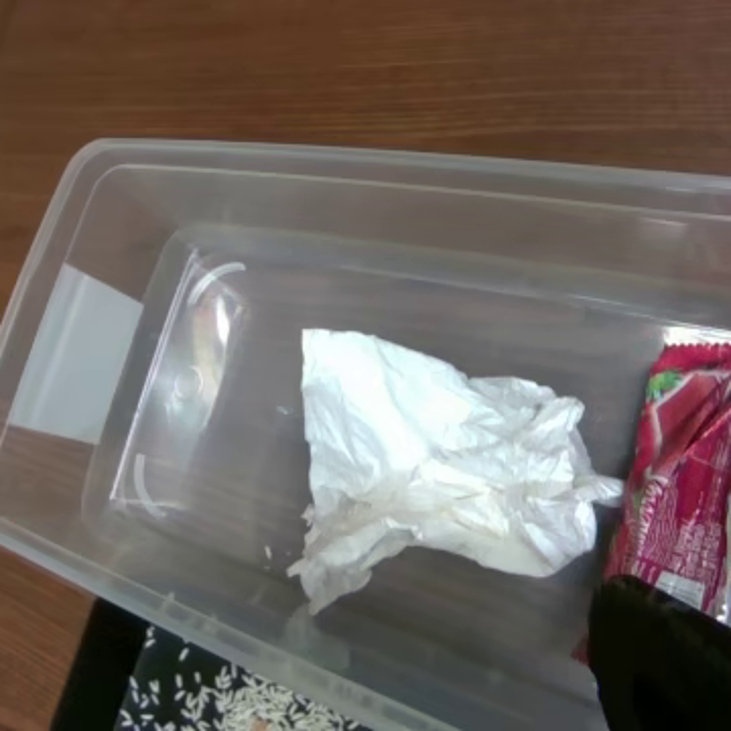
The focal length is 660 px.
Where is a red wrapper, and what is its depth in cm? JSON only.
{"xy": [707, 382], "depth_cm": 25.3}
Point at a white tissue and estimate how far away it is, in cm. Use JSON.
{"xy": [449, 470], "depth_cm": 27.1}
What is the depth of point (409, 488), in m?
0.274
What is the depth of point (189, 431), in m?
0.366
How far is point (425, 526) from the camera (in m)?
0.268
